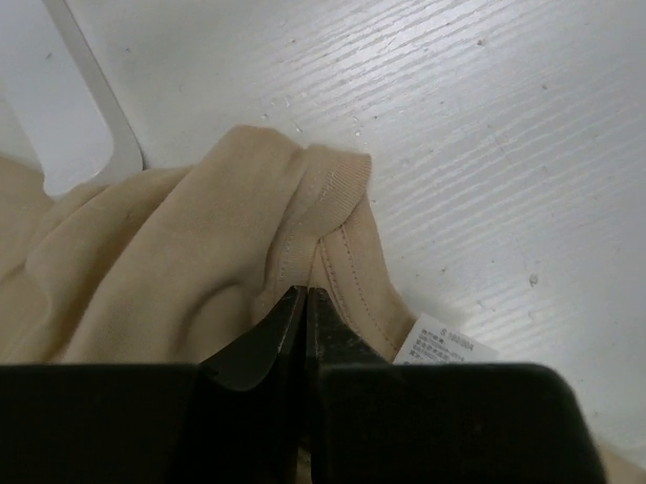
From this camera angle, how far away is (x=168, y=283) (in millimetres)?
123

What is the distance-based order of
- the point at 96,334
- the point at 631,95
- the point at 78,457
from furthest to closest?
the point at 631,95
the point at 96,334
the point at 78,457

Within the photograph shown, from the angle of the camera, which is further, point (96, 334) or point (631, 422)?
point (631, 422)

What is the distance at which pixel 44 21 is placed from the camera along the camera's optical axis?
14.2 centimetres

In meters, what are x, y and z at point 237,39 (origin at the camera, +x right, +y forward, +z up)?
(-0.032, 0.155, 0.076)

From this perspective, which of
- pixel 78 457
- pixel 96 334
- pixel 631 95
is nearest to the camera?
pixel 78 457

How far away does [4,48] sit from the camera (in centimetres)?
14.4

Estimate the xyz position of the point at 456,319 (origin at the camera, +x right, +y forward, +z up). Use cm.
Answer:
(5.3, 16.3, -3.1)

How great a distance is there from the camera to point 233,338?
14.0 cm

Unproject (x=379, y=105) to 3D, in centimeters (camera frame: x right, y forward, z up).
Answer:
(2.1, 15.4, 5.1)

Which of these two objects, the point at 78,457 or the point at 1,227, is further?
the point at 1,227

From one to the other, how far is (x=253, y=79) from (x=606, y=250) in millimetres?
149

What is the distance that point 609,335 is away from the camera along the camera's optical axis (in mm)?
158

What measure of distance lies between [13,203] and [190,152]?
74 millimetres

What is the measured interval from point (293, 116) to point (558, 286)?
12.1 cm

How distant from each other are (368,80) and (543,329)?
118mm

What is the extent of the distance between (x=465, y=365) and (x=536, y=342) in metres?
0.149

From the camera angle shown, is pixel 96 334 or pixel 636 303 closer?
pixel 96 334

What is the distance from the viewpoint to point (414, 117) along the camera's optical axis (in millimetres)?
154

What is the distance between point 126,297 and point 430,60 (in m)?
0.131

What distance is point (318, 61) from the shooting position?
6.06 inches

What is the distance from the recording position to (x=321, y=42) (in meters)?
0.153

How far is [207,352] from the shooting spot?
0.449 feet
